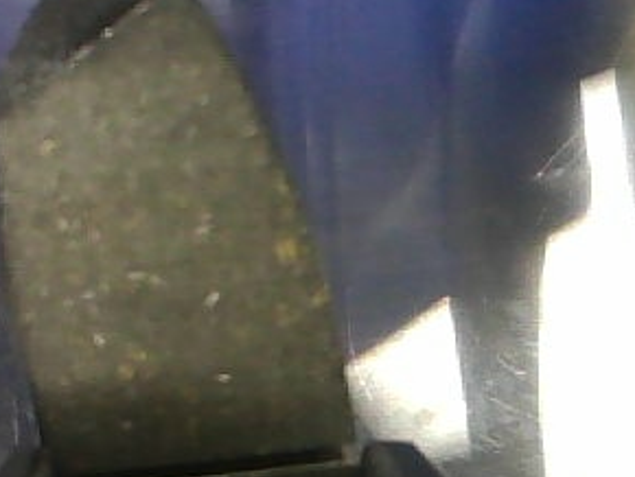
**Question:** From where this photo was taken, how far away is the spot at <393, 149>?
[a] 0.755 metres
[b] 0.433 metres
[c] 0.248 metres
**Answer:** b

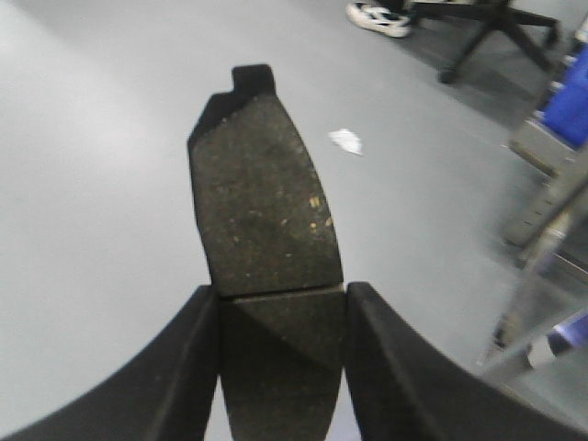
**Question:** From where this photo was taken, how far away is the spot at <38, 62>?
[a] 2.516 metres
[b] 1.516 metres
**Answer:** b

